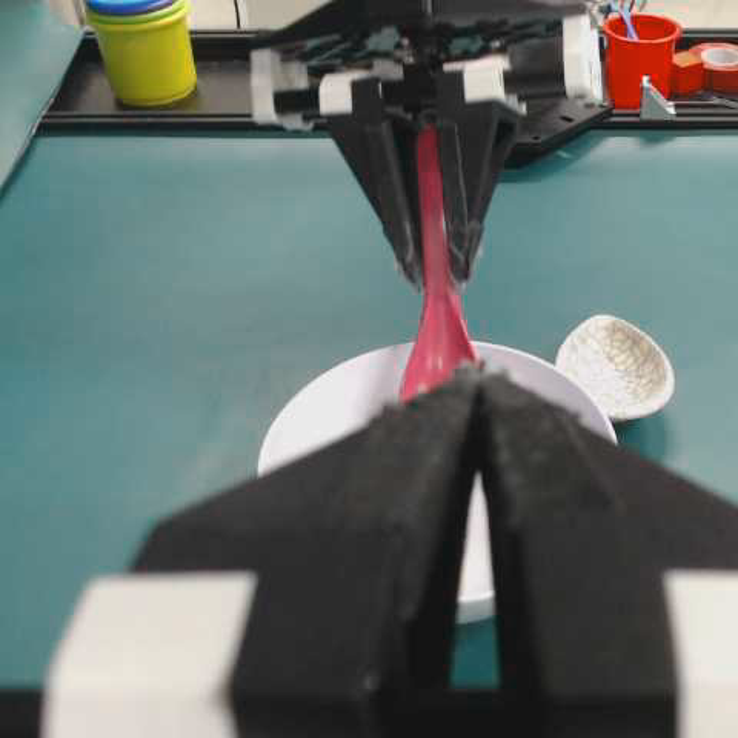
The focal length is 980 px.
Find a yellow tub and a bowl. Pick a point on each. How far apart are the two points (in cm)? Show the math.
Yellow tub: at (143, 46), depth ≈ 79.6 cm
Bowl: at (309, 423), depth ≈ 48.1 cm
Offset across the image ≈ 34.4 cm
Depth offset = 79.6 - 48.1 = 31.5 cm
Total distance = √(offset across the image² + depth offset²) = √(34.4² + 31.5²) = 46.6 cm
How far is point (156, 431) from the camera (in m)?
0.53
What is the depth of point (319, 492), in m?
0.07
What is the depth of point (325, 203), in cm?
70.5
